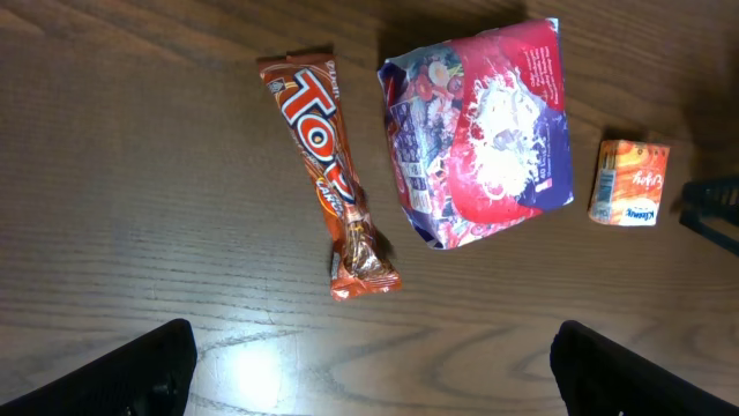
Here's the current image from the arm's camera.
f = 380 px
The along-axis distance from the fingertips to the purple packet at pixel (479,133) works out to 6.2 in.
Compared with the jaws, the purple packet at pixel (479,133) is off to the right.
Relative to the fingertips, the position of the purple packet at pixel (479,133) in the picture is higher.
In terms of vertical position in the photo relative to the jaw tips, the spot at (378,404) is further down.
